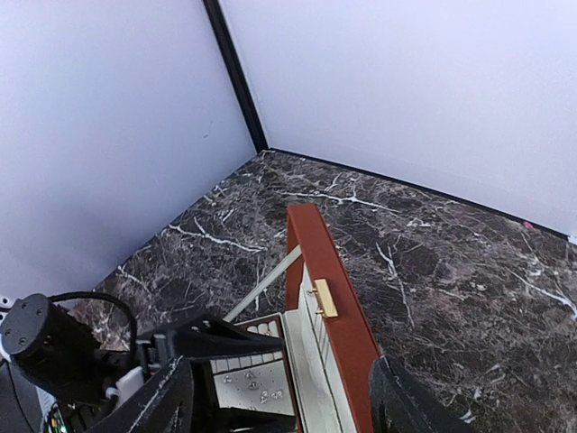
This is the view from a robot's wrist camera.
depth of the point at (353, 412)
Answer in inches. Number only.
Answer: 5.7
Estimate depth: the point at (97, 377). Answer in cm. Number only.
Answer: 19.7
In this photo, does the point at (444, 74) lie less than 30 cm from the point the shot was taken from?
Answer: No.
